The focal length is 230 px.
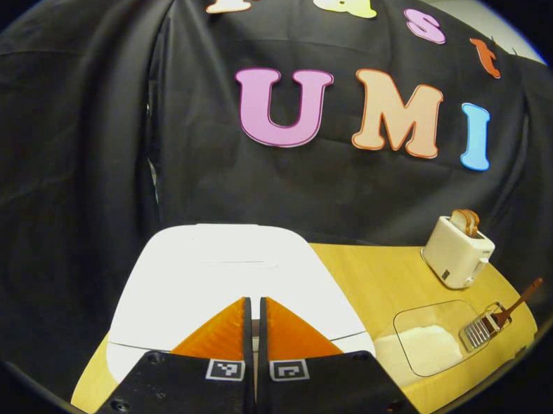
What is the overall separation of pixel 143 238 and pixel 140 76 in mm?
612

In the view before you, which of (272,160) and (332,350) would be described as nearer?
(332,350)

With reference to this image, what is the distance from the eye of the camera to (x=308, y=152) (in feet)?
2.17

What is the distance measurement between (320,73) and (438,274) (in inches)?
29.86

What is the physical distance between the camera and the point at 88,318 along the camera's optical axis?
16.58 inches

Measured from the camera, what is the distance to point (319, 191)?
28.02 inches

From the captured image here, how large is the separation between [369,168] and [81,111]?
856 millimetres

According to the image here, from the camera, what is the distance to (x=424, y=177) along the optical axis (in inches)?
25.72

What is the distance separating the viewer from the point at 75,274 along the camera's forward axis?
403mm

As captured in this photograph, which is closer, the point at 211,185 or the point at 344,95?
the point at 344,95

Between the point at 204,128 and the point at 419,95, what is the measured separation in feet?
2.35

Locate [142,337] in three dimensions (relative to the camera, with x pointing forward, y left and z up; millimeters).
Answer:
(121, 99, -115)

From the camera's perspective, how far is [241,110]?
631 millimetres

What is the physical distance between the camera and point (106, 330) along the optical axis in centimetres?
49.7

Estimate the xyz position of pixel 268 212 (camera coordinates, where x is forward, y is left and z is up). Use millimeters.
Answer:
(738, 27, -23)

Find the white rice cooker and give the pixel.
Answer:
(230, 276)

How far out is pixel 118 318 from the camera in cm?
13.2

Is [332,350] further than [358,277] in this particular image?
No
